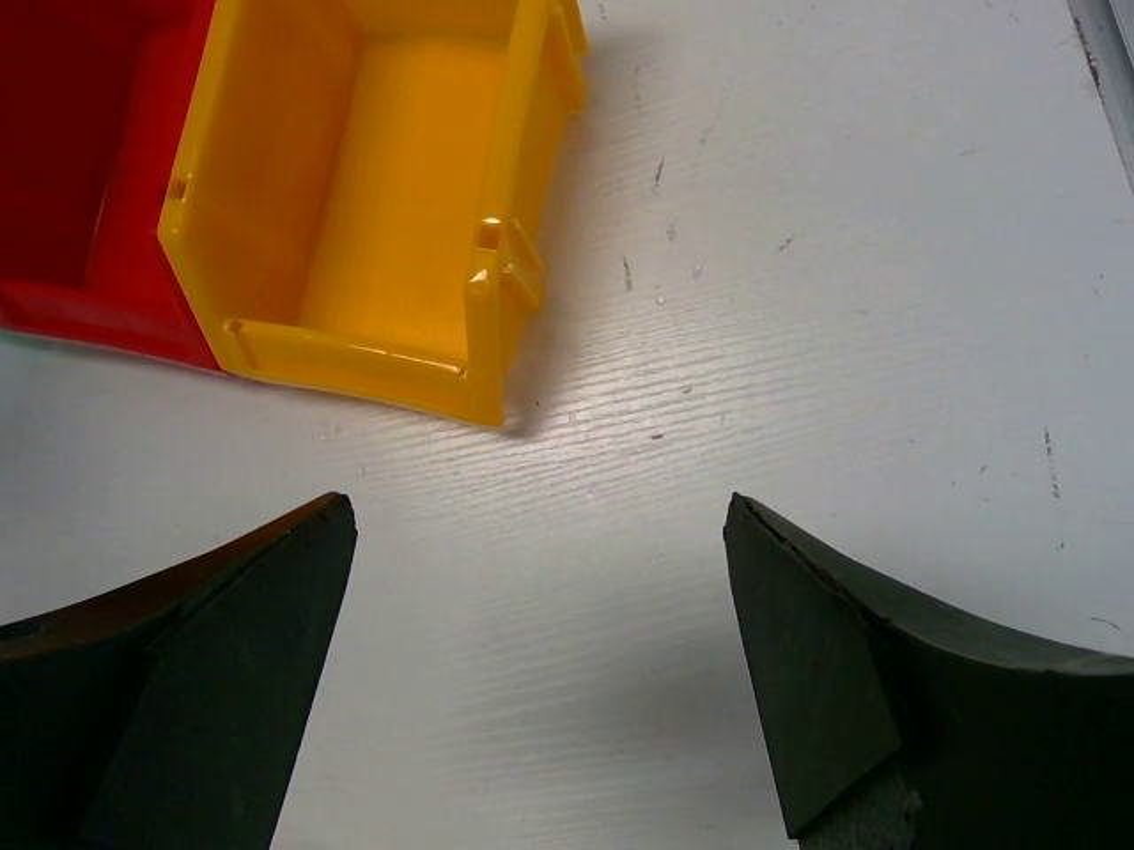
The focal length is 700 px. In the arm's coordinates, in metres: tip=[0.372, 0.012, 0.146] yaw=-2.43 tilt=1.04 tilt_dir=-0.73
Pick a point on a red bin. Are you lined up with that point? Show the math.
Red bin: pixel (96, 71)
Spot straight below the gripper: (618, 521)
Gap right in the image ~ -0.238 m
Gap up in the image ~ 0.204 m
Image right, in the arm's axes = (cos(yaw), sin(yaw)) = (cos(-2.43), sin(-2.43)) = (-0.757, -0.653)
Image up, in the arm's axes = (-sin(yaw), cos(yaw)) = (0.653, -0.757)
Move = gap right * image right + gap up * image up = -0.238 * (-0.757, -0.653) + 0.204 * (0.653, -0.757) = (0.313, 0.001) m
Goal = tip + move = (0.372, 0.012) + (0.313, 0.001) = (0.685, 0.013) m
Distance to move = sqrt(0.313**2 + 0.001**2) = 0.313 m
Lined up (within 0.02 m)? 0.313 >= 0.02, so no
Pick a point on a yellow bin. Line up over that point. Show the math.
Yellow bin: pixel (364, 163)
Spot straight below the gripper: (618, 521)
Gap right in the image ~ -0.113 m
Gap up in the image ~ 0.158 m
Image right, in the arm's axes = (cos(yaw), sin(yaw)) = (cos(-2.43), sin(-2.43)) = (-0.757, -0.653)
Image up, in the arm's axes = (-sin(yaw), cos(yaw)) = (0.653, -0.757)
Move = gap right * image right + gap up * image up = -0.113 * (-0.757, -0.653) + 0.158 * (0.653, -0.757) = (0.189, -0.046) m
Goal = tip + move = (0.372, 0.012) + (0.189, -0.046) = (0.561, -0.034) m
Distance to move = sqrt(0.189**2 + (-0.046)**2) = 0.195 m
Lined up before moving (within 0.02 m)? 0.195 >= 0.02, so no
